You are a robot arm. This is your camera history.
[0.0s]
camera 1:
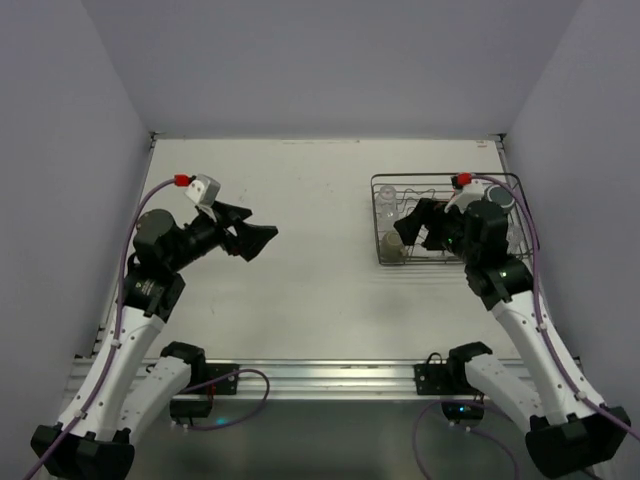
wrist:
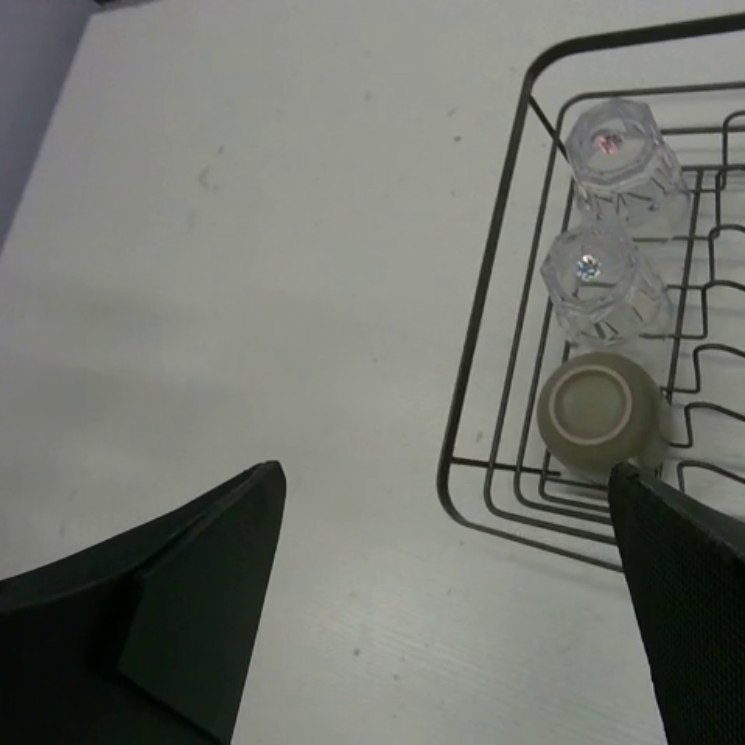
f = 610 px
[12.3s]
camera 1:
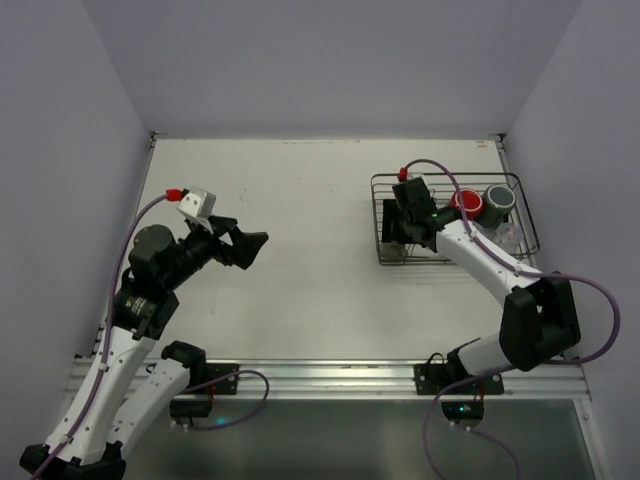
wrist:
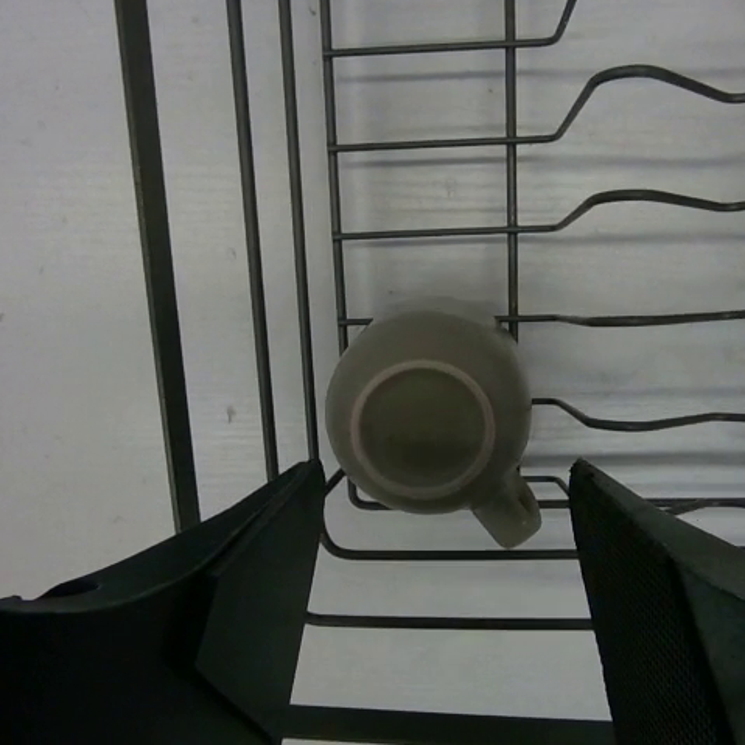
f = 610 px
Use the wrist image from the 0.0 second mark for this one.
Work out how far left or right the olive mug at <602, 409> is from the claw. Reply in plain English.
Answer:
Approximately 74 millimeters right.
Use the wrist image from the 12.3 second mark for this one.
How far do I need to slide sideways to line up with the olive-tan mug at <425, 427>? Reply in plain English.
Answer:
Probably 5 millimeters left.
